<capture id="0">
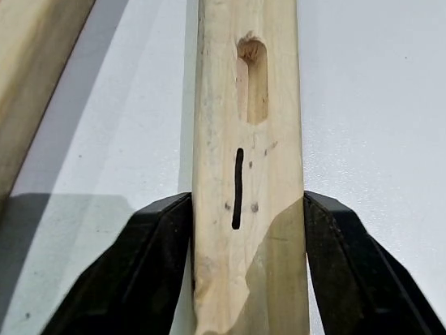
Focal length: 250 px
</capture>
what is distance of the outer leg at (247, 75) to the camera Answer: 0.109 meters
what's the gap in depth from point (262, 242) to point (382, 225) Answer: 0.021 meters
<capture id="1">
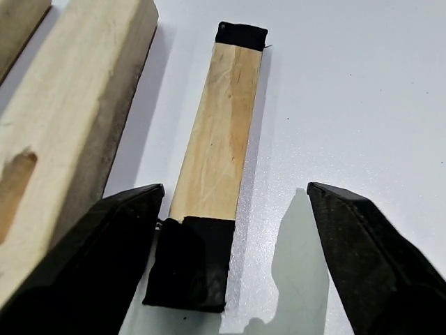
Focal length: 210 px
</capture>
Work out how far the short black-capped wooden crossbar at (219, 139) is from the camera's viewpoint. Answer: 0.104 meters
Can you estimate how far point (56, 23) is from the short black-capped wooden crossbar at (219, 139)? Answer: 0.118 meters
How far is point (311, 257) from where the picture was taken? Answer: 0.100 meters
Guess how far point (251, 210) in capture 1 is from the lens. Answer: 0.107 meters
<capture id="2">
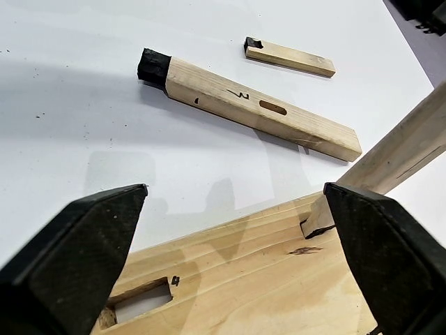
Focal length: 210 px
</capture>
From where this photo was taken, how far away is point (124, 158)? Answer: 0.177 meters
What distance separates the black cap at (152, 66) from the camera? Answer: 0.198 meters
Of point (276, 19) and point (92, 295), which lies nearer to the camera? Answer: point (92, 295)
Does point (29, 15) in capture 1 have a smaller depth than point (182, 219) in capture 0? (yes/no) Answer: no
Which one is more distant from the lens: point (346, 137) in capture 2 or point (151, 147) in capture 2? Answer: point (346, 137) in capture 2
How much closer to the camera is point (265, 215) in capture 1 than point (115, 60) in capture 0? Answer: 0.021 meters
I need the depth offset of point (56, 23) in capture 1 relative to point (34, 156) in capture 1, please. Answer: 0.029 meters
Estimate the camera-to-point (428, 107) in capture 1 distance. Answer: 0.128 meters
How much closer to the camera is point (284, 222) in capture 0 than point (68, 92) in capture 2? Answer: 0.097 meters
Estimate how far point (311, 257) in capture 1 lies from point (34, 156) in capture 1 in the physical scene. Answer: 0.132 meters
